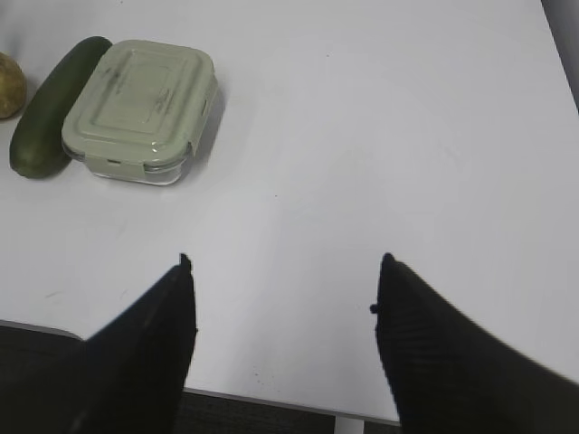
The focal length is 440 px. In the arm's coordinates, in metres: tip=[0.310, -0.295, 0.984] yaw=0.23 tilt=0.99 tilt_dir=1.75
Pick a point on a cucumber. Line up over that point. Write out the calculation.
Cucumber: at (37, 153)
Where the gripper would land: (254, 407)
Offset right in the picture: about -0.185 m
Offset up in the picture: about 0.191 m
Picture right, in the arm's axes = (cos(yaw), sin(yaw)) = (cos(0.23), sin(0.23)) = (0.974, 0.228)
Picture up, in the arm's axes = (-sin(yaw), cos(yaw)) = (-0.228, 0.974)
Move = offset right * picture right + offset up * picture up = -0.185 * (0.974, 0.228) + 0.191 * (-0.228, 0.974) = (-0.224, 0.144) m
Goal = tip + move = (0.310, -0.295) + (-0.224, 0.144) = (0.086, -0.151) m
Distance to move = sqrt((-0.224)^2 + 0.144^2) = 0.266 m
Already lined up (within 0.02 m)? 0.266 >= 0.02, so no
